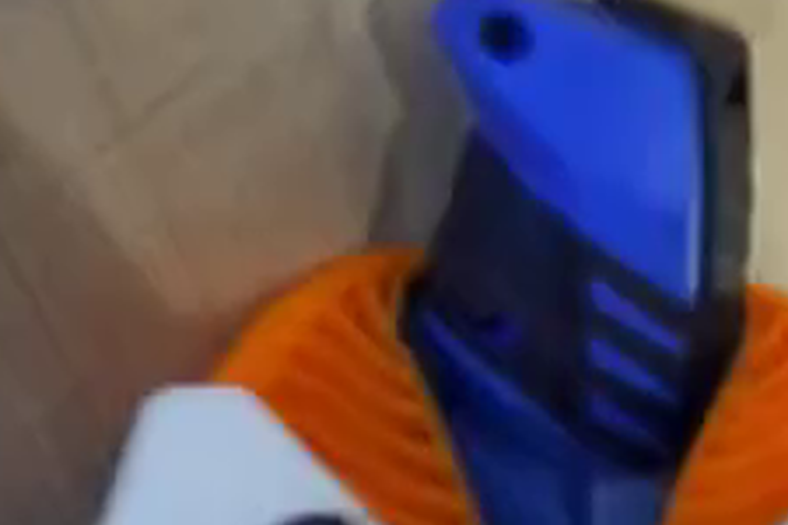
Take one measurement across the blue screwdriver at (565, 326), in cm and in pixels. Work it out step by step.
True span ≈ 4.7 cm
Endpoints: (407, 313), (738, 341)
Span in pixels = √((738 − 407)² + (341 − 313)²) = 332 px
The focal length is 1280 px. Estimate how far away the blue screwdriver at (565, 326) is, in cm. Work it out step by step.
Depth = focal length × true span / span in pixels = 1280 × 4.7 / 332 = 18.1 cm
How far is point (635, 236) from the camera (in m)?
0.168
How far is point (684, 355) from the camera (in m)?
0.169
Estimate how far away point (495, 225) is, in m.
0.175
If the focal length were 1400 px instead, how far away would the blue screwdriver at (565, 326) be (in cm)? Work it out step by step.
Depth = focal length × true span / span in pixels = 1400 × 4.7 / 332 = 19.8 cm
